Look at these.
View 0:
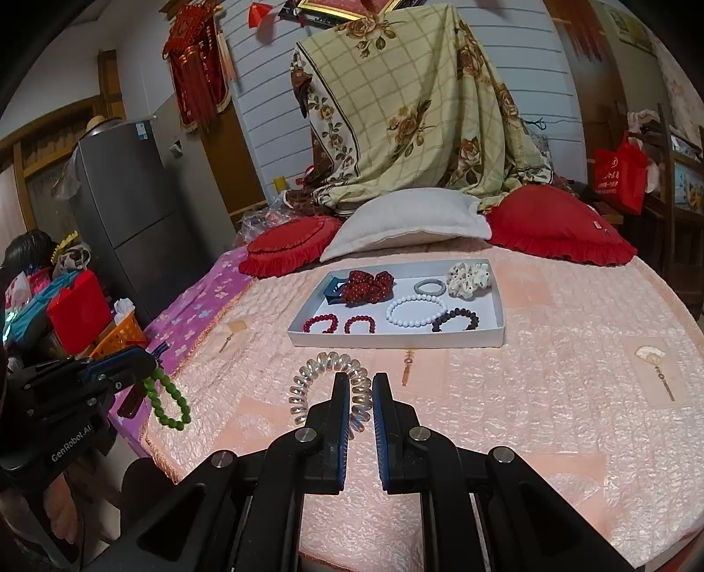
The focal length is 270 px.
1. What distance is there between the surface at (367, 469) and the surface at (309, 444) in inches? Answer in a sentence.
It's about 8.4 inches.
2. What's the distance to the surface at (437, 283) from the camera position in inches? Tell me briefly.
Approximately 19.2 inches.
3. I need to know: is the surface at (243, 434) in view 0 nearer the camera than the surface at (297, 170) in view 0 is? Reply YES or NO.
YES
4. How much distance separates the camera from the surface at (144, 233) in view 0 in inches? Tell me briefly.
Estimated at 44.8 inches.
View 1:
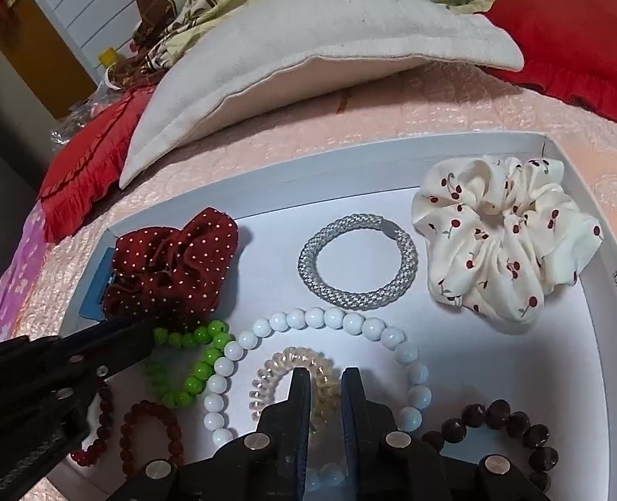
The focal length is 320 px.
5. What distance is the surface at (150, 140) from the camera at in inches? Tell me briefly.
Roughly 12.3 inches.
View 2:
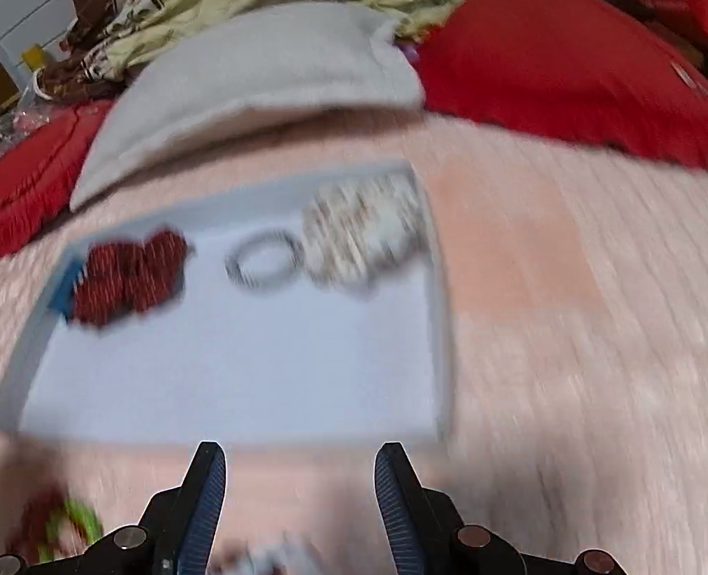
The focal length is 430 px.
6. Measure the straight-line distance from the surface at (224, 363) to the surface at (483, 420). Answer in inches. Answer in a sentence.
I get 6.3 inches.
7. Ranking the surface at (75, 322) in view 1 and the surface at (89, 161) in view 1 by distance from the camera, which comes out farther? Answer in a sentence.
The surface at (89, 161) in view 1 lies farther out.
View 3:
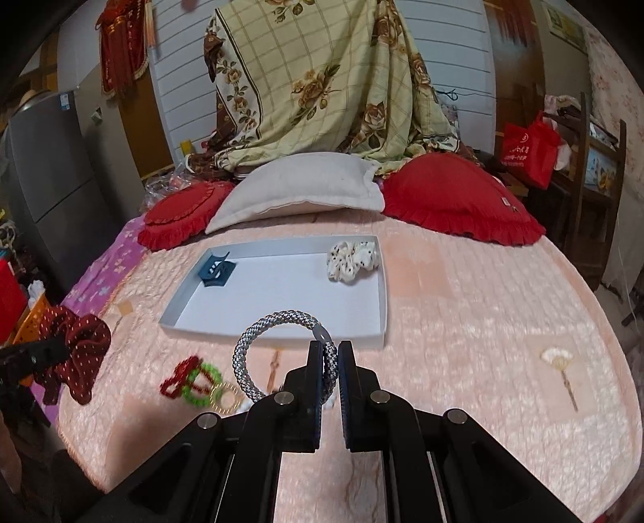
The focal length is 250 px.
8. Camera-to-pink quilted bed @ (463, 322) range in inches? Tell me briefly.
Close to 11.4 inches.
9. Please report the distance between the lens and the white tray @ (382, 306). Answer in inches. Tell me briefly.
Maybe 12.4 inches.
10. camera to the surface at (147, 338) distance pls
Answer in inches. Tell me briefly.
13.5 inches, roughly.
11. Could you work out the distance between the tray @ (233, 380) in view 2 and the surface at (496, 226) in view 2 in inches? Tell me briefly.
Estimated: 8.0 inches.
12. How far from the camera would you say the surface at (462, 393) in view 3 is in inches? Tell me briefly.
Somewhere near 8.7 inches.
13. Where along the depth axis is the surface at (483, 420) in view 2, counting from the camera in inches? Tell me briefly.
About 8.1 inches from the camera.
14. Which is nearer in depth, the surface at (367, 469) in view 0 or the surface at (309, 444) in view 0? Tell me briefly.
The surface at (309, 444) in view 0, I think.
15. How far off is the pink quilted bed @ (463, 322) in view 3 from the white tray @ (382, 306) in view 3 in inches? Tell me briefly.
4.4 inches or so.
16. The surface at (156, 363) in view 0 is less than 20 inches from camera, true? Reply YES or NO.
YES
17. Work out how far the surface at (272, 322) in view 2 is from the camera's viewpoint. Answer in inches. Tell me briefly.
10.8 inches from the camera.
